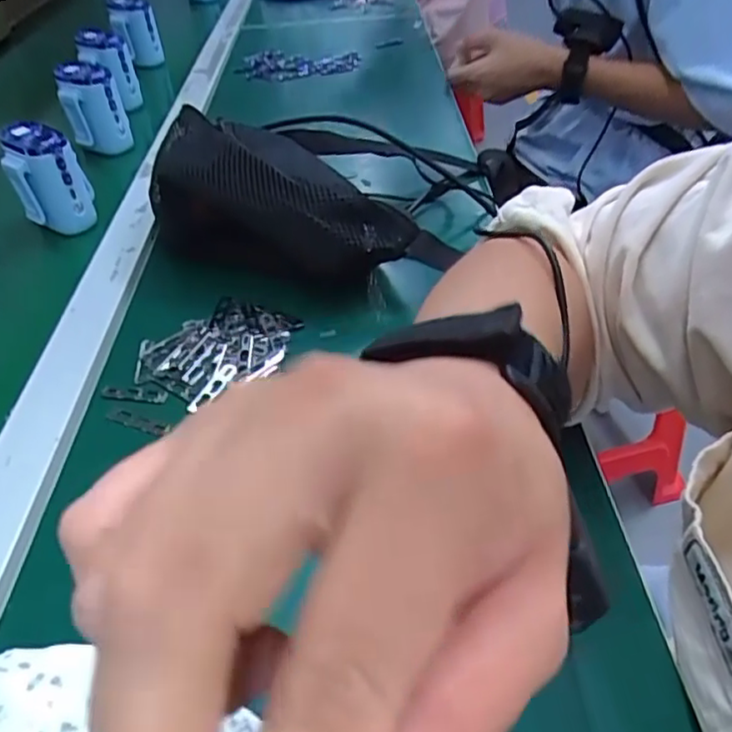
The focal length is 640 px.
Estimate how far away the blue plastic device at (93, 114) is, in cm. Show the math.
Opposite edges: (76, 61), (110, 155)
Real size ≈ 10.9 cm
Size in the image = √((110 − 76)² + (155 − 61)²) = 100 px
Depth = focal length × real size / size in the image = 640 × 10.9 / 100 = 69.8 cm
